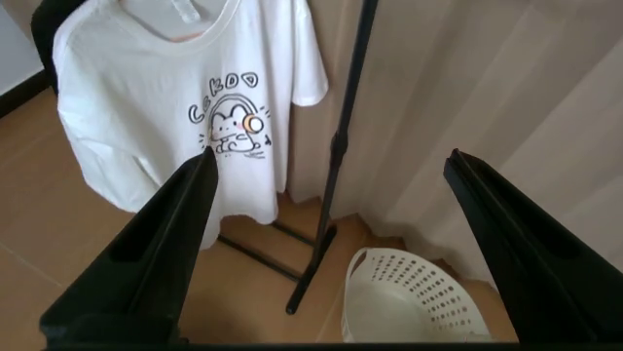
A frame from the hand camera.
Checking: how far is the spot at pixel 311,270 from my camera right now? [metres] around 1.269 metres
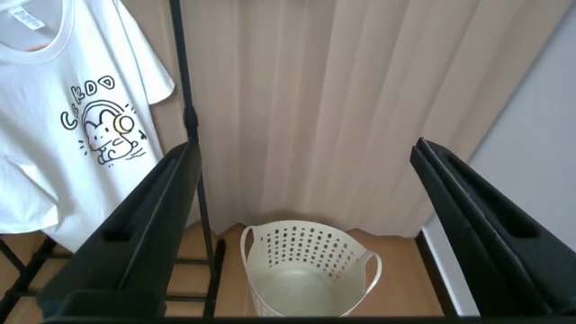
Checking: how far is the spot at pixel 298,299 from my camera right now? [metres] around 1.158 metres
